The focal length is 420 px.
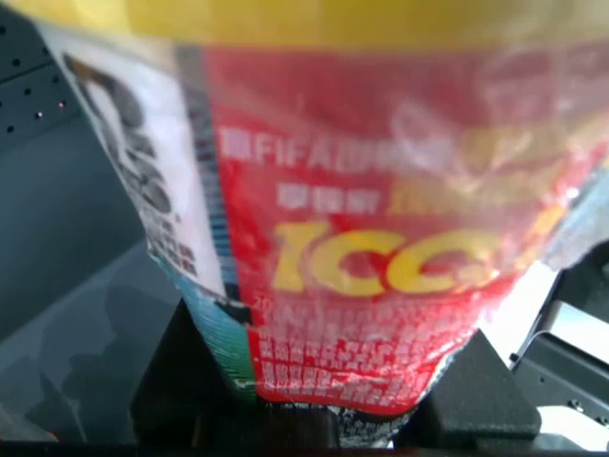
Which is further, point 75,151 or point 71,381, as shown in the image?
point 75,151

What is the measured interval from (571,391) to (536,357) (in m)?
0.040

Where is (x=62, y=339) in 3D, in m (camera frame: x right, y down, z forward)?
(-0.162, 0.074, 0.264)

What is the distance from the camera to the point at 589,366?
1.369ft

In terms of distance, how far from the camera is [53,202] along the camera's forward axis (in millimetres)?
320

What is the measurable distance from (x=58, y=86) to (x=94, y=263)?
6.24 inches

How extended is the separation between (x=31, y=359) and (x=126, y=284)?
2.99 inches

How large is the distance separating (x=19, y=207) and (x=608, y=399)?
1.789 ft

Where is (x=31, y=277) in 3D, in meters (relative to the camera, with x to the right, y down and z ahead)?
(-0.196, 0.035, 0.282)

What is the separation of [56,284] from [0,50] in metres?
0.176

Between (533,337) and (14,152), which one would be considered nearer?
(14,152)

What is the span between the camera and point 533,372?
0.425 meters

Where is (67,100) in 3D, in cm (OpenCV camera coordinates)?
(-20.8, -11.2, 34.9)

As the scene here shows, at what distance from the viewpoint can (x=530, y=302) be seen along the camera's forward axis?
47.2 cm

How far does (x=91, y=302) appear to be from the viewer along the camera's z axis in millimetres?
284

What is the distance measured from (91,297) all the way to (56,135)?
0.167 m

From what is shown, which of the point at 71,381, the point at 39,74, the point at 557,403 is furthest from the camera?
the point at 557,403

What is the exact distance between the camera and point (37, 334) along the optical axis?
0.854ft

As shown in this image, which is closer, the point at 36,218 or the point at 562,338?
the point at 36,218

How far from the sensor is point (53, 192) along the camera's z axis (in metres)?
0.325

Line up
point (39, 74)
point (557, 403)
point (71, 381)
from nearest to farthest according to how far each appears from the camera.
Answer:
1. point (71, 381)
2. point (39, 74)
3. point (557, 403)

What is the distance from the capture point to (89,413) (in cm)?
22.6

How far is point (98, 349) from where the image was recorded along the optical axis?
26.5 cm
